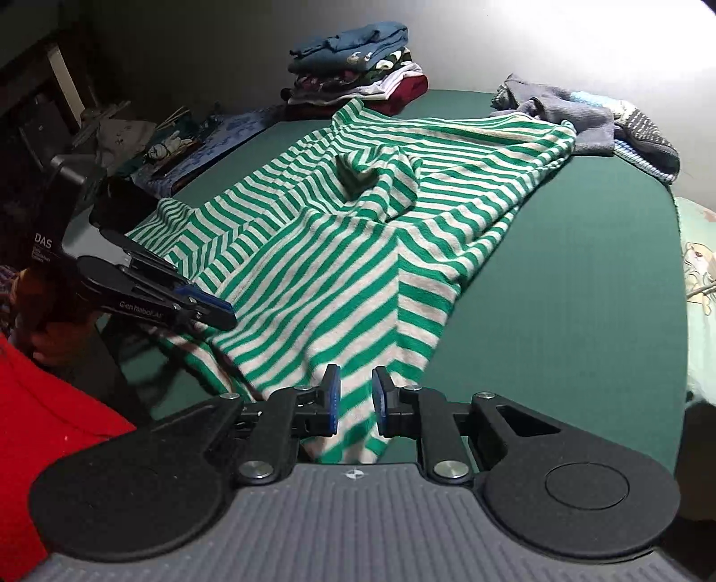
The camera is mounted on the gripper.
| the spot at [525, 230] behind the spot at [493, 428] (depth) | 22 cm |
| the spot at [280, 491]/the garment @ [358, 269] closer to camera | the spot at [280, 491] |
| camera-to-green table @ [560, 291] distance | 23 cm |
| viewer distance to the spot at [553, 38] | 41 cm |
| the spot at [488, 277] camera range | 26 cm |
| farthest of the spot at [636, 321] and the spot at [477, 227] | the spot at [477, 227] |
